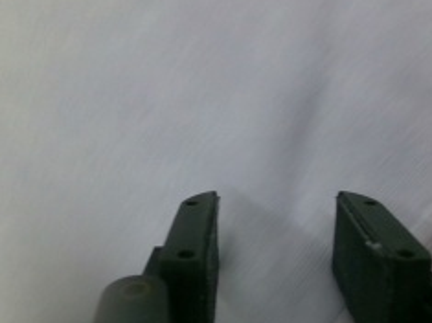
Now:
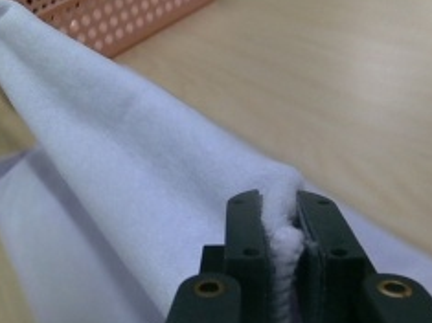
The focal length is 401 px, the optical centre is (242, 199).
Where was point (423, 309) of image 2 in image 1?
on the gripper
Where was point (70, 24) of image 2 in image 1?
out of view
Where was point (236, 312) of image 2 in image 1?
on the gripper
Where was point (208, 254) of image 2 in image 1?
on the gripper
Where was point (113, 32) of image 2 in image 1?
out of view
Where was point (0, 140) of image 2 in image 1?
out of view
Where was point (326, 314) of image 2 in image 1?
on the gripper
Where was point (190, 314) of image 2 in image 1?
on the gripper
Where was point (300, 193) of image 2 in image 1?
on the gripper
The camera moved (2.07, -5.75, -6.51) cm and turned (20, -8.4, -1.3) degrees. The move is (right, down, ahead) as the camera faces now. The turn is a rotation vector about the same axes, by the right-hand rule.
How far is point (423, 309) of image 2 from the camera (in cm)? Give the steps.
Match in image 1: it moves with the camera, so can't triangulate
Depth by eye ≈ 6.1 cm
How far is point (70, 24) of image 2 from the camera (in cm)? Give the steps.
Match in image 1: out of view, so can't triangulate
Depth by eye ≈ 45.6 cm
